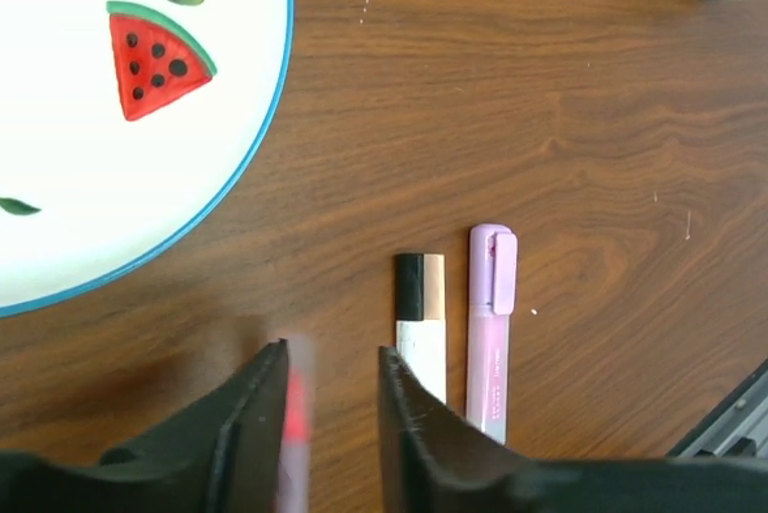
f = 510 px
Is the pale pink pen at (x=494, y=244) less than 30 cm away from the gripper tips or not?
Yes.

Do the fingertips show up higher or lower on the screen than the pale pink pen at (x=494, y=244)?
Lower.

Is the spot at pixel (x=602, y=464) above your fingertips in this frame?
No.

